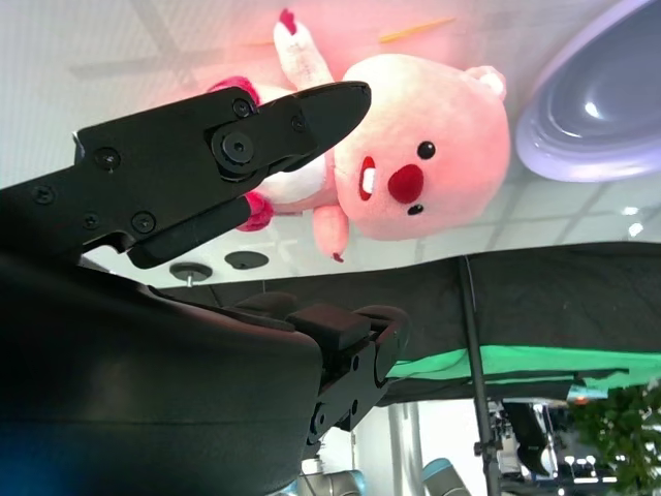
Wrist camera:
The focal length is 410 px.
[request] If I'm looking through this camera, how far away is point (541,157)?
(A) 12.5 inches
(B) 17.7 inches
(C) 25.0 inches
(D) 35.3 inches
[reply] (A)
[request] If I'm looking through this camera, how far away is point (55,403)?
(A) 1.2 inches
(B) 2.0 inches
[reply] (B)
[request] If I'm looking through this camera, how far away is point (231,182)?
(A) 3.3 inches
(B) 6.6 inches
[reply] (A)
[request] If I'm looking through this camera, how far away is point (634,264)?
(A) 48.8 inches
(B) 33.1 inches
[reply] (B)
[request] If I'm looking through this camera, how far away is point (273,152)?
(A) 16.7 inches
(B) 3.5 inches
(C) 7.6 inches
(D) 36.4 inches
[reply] (B)
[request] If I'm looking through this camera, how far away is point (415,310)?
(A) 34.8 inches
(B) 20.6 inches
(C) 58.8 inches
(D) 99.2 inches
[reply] (A)
